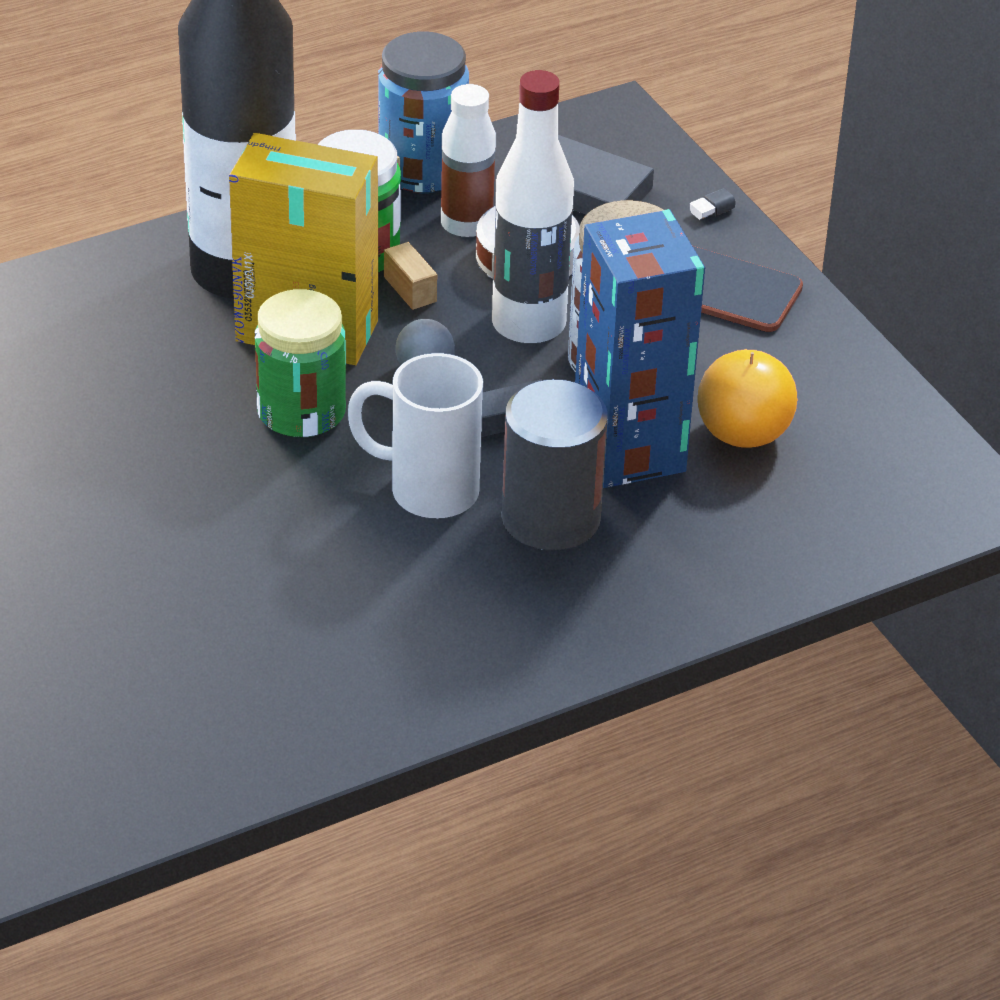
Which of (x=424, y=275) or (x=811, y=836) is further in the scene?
(x=811, y=836)

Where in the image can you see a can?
[553,464]

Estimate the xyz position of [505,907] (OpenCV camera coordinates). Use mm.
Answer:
(5, 382, 2820)

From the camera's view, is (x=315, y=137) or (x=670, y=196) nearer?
(x=670, y=196)

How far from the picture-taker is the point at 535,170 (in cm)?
230.1

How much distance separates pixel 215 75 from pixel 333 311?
20.4 centimetres

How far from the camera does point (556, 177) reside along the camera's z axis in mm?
2309

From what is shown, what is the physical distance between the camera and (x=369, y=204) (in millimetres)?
2312

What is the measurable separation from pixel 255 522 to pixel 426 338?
21.2 cm

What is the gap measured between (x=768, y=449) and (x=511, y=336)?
23.5cm

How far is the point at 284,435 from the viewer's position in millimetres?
2313

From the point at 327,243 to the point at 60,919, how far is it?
0.592m

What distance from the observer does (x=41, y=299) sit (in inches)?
95.57

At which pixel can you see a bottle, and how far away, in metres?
(467, 161), 2.453 metres

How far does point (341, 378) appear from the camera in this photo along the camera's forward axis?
2.293m

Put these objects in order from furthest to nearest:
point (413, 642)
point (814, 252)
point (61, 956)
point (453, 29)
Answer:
1. point (453, 29)
2. point (814, 252)
3. point (61, 956)
4. point (413, 642)

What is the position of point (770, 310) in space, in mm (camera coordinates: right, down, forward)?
(219, -153, 2430)

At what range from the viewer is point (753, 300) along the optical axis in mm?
2439

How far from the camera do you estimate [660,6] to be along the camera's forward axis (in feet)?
12.981
